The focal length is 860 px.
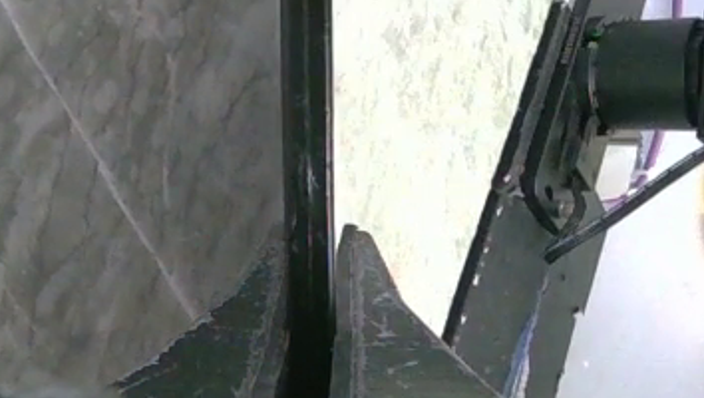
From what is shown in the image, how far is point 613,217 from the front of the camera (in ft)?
1.392

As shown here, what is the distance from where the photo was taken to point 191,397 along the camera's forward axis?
7.8 cm

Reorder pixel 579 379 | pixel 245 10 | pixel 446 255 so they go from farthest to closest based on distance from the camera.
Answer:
pixel 579 379
pixel 446 255
pixel 245 10

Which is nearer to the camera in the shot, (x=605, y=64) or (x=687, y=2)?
(x=605, y=64)

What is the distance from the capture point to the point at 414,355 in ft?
0.295

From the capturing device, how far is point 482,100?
0.413 meters

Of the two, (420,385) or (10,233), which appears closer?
(420,385)

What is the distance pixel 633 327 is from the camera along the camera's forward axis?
59.2 cm

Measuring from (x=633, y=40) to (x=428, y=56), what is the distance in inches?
5.98

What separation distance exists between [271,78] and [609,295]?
0.336 meters

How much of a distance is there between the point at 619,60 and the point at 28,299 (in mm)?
346

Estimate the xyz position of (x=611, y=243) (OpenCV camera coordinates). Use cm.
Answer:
(16.5, 2.8, 54.7)

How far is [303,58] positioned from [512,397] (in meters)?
0.376

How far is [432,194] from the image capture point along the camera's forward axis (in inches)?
15.09

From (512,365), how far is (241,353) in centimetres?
37.3

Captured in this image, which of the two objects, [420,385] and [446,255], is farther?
[446,255]

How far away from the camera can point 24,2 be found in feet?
0.729

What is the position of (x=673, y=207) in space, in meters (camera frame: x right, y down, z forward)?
(0.245, 0.006, 0.651)

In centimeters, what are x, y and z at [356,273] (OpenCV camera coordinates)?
(0.1, 1.0, 11.5)

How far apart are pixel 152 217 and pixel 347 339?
176 millimetres

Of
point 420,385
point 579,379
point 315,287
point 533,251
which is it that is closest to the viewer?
point 420,385

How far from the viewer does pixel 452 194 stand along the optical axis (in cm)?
39.6

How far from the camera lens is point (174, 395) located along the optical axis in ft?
0.256
